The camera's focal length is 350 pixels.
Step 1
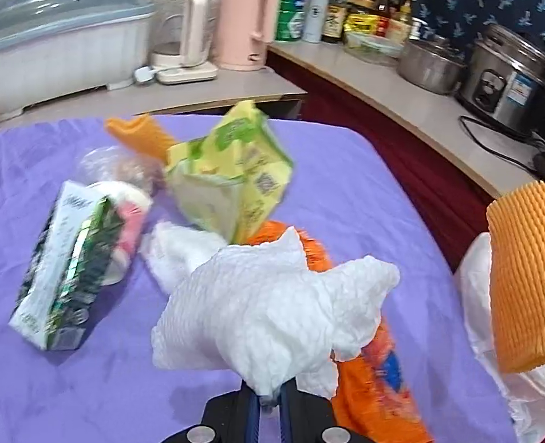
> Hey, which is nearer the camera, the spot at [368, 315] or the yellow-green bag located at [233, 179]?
The spot at [368, 315]
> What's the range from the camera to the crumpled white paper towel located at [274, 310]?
10.5 cm
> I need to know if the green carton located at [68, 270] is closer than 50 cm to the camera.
Yes
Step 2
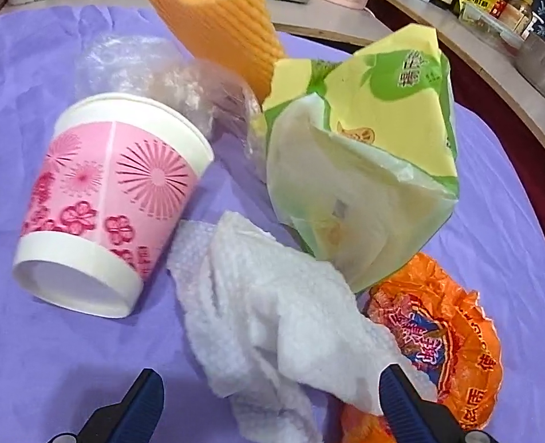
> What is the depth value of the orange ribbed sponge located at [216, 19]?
12.5 cm
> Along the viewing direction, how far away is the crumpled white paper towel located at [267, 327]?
12.3 cm
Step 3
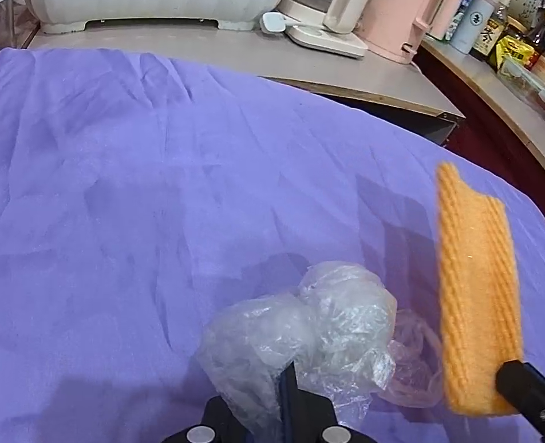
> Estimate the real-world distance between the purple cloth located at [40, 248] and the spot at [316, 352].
14.6 cm
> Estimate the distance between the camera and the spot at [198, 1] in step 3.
41.5 cm
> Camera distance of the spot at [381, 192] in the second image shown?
12.1 cm
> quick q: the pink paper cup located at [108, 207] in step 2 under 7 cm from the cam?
No
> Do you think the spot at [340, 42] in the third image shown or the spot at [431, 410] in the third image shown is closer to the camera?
The spot at [431, 410] in the third image shown
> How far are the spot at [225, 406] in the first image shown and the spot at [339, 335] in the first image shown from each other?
5.0 cm
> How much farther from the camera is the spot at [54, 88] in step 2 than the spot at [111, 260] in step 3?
4.6 cm
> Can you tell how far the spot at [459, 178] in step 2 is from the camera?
28.6 cm
